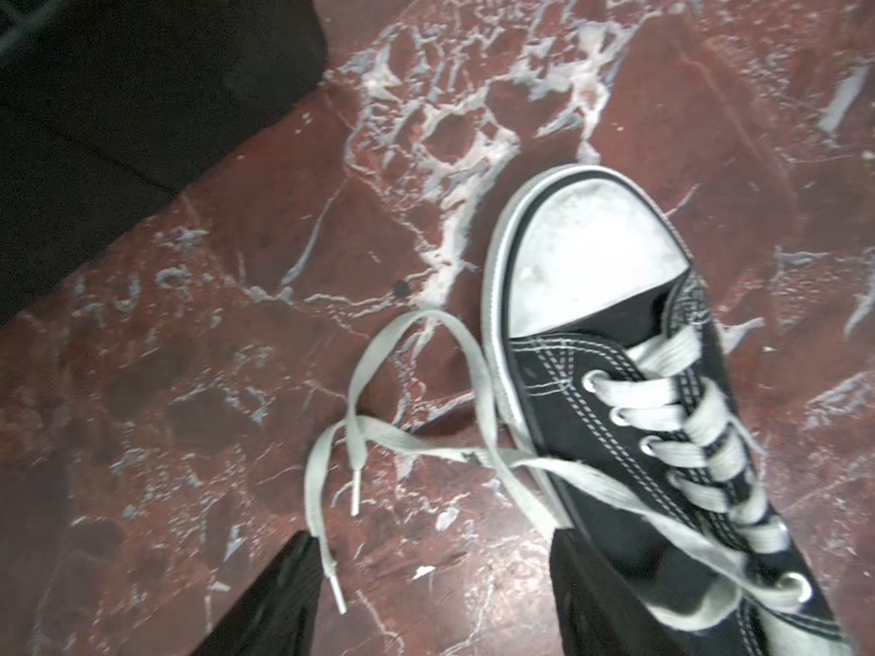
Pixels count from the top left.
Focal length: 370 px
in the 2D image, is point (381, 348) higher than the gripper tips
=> yes
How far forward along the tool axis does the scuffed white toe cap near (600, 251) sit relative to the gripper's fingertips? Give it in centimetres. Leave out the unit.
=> 7.3
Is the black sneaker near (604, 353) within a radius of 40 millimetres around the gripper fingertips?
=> no
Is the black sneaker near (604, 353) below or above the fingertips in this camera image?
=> above
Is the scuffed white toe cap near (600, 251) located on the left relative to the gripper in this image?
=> no
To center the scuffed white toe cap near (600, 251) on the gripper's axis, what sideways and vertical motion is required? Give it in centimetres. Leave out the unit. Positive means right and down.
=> [6.1, -5.1]
